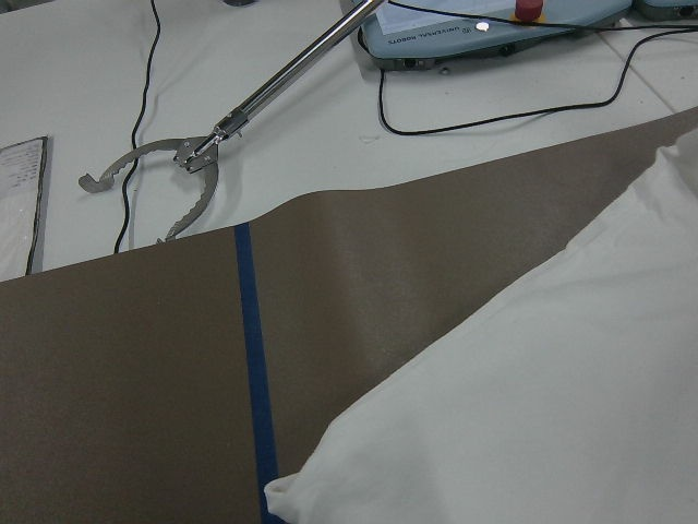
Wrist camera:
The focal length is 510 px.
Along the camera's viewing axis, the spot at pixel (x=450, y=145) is 0.505 metres out.
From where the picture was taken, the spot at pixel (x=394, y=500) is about 0.219 metres away.
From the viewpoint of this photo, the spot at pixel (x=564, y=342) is 0.252 metres away.
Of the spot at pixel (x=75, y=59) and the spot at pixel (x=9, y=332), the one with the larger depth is the spot at pixel (x=75, y=59).
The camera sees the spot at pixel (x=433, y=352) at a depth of 0.255 metres.
